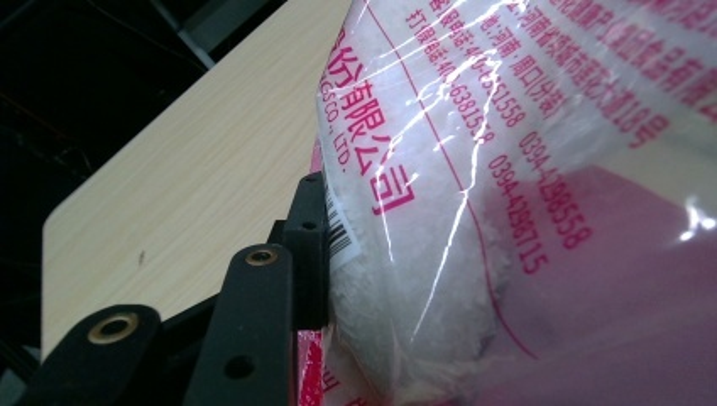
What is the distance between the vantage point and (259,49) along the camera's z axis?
1.474ft

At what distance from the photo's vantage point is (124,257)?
330mm

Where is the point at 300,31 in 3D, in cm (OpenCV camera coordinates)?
(-6.8, -20.2, 43.0)

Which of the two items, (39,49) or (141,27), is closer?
(39,49)

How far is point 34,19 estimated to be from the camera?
93.6 cm

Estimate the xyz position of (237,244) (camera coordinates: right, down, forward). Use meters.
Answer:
(-0.091, 0.031, 0.275)

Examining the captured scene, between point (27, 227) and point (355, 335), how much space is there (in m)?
1.60

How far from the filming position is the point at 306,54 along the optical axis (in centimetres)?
39.1

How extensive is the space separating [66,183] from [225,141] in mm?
1328

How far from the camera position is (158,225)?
334mm

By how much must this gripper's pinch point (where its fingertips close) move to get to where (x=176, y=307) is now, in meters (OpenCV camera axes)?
(-0.143, 0.074, 0.156)

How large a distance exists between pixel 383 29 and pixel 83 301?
0.35 m

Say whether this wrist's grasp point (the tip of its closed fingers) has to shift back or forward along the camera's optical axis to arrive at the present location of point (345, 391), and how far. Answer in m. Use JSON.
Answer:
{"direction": "back", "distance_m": 0.027}

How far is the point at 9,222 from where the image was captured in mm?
1196

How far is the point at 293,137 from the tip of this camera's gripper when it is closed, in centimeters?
22.5

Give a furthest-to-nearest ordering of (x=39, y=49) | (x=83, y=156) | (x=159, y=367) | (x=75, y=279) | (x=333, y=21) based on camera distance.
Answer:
(x=83, y=156), (x=39, y=49), (x=333, y=21), (x=75, y=279), (x=159, y=367)

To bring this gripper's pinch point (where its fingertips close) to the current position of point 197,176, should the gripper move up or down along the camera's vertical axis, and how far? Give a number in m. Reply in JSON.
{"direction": "up", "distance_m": 0.027}

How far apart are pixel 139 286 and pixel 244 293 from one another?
290mm

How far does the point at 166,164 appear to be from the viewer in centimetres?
38.9

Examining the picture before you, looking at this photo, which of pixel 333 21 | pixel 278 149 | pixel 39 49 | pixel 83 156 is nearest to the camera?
pixel 278 149

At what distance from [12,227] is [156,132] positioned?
118.1cm

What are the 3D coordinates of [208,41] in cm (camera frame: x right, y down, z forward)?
(-59.0, -63.9, 144.0)

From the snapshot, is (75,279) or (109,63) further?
(109,63)

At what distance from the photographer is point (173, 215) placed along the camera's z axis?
13.09 inches

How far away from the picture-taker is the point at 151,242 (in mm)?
324

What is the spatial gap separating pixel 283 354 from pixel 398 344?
32 mm

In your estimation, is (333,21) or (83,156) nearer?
(333,21)
